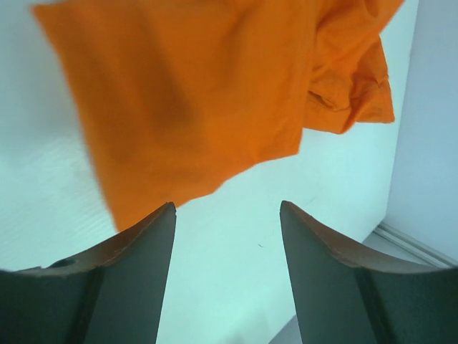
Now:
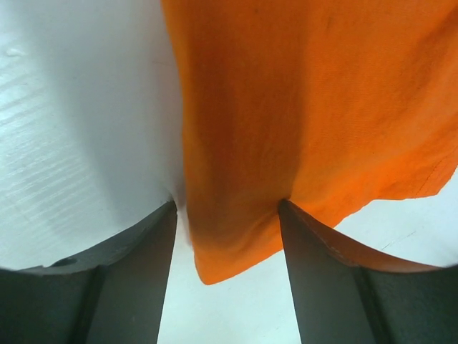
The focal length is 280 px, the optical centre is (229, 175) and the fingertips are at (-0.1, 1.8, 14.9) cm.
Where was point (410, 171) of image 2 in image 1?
[271, 136]
